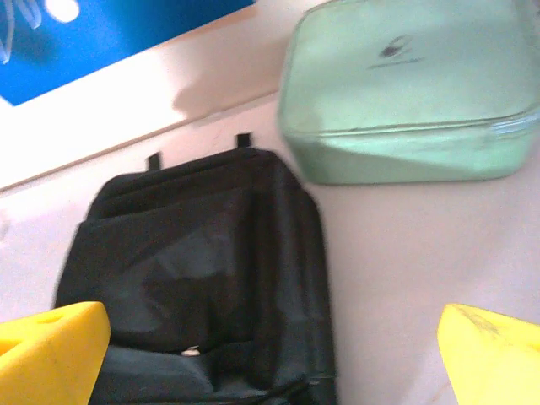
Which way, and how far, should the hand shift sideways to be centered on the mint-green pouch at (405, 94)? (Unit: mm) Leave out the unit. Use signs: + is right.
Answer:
131
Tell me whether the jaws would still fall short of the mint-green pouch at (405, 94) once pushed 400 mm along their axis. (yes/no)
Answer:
No
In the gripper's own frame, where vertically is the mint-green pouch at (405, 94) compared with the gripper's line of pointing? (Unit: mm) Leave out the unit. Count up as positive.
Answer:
23
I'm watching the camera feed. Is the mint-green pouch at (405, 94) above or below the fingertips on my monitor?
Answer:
Above
